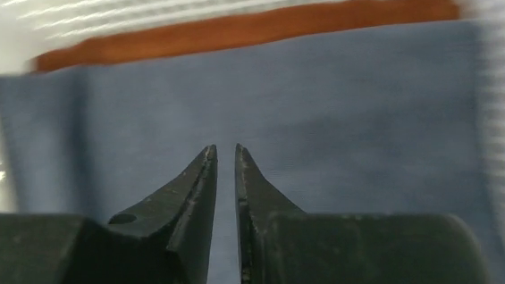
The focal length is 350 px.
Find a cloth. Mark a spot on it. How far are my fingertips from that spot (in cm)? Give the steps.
Where the fingertips would meet: pixel (225, 155), depth ≈ 14.9 cm
Cloth: pixel (433, 4), depth ≈ 22.2 cm
Forward = object depth − fingertip depth = 22.2 − 14.9 = 7.3 cm
Right of the fingertips ≈ 13.1 cm
Down from the fingertips ≈ -8.7 cm
Distance = √(forward² + right² + down²) = √(7.3² + 13.1² + (-8.7)²) = 17.3 cm
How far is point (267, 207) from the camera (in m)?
0.083
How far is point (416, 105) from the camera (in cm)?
20.7
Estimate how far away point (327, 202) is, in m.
0.213
